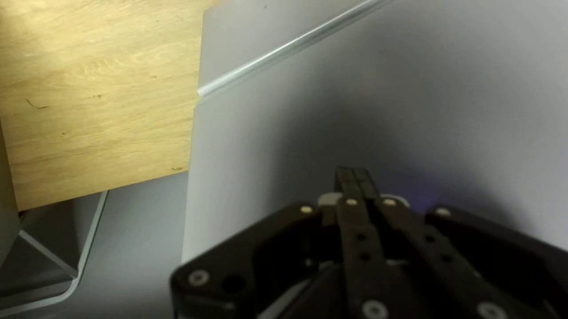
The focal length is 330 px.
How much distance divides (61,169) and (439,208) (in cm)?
91.1

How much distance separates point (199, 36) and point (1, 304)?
3.763ft

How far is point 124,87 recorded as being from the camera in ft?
2.265

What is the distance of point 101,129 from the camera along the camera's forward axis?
0.748 m

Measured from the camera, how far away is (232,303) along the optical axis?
0.087 metres

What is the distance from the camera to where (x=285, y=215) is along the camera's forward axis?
11.5 centimetres

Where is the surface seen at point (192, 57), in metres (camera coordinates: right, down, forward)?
(-0.193, -0.214, 0.674)

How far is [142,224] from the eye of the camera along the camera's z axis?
4.206ft

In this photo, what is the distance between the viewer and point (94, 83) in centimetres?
67.3

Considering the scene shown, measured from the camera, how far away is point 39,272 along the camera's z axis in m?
1.082

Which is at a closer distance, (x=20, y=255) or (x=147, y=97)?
(x=147, y=97)

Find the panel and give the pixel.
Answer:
(239, 155)

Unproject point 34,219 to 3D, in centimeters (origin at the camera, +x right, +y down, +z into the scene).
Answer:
(-78.7, 18.4, 102.1)

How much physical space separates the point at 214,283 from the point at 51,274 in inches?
51.77

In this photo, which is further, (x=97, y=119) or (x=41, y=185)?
(x=41, y=185)

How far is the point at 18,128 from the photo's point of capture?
2.332 ft

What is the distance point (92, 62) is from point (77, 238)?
85.2 cm

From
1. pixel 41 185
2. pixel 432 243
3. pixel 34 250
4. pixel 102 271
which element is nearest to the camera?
pixel 432 243
